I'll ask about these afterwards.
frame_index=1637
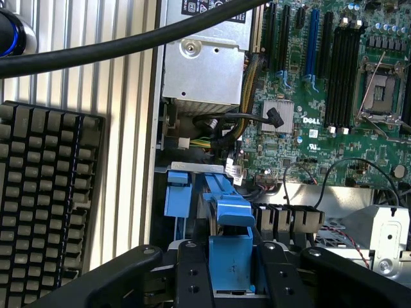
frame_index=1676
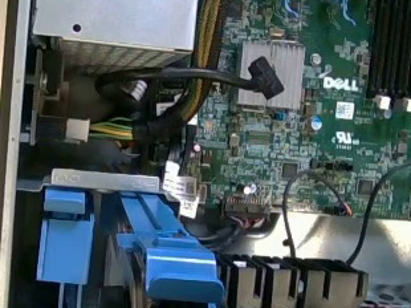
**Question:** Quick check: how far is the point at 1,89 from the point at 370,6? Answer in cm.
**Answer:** 28.1 cm

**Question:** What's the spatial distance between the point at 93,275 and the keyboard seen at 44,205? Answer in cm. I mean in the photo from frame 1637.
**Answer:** 28.4 cm

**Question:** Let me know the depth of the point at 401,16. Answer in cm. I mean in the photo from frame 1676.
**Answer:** 38.4 cm

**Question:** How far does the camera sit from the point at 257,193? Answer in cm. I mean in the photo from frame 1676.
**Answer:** 36.9 cm

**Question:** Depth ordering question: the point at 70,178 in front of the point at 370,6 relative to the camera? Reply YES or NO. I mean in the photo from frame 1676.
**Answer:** YES

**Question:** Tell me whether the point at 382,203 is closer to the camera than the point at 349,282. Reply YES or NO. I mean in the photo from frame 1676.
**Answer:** NO

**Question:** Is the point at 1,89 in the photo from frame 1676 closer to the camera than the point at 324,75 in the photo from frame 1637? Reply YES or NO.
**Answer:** YES

